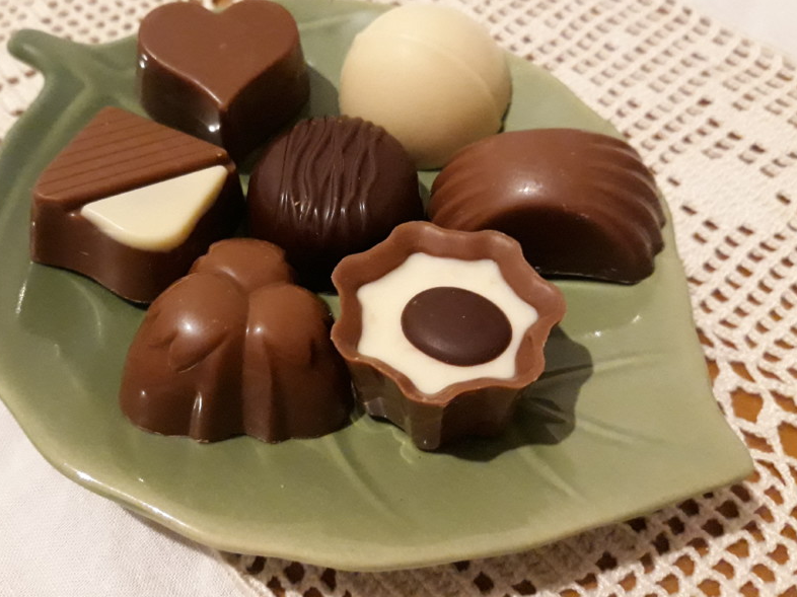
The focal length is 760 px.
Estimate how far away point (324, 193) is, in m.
0.12
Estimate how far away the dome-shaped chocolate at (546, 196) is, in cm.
12.5
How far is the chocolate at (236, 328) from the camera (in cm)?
10.8
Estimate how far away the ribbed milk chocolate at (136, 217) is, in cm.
12.3
